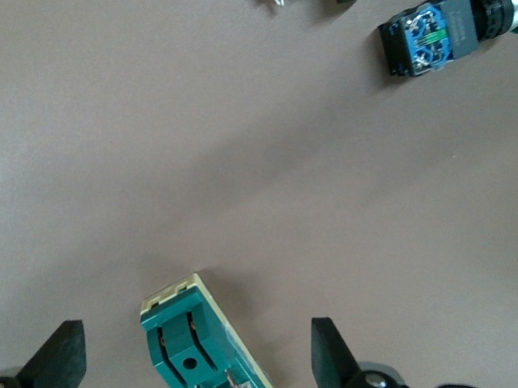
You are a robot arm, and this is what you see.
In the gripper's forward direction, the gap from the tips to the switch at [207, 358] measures 6.5 cm.
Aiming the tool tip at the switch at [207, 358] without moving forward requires 0.1 cm to the right and 5.4 cm down.
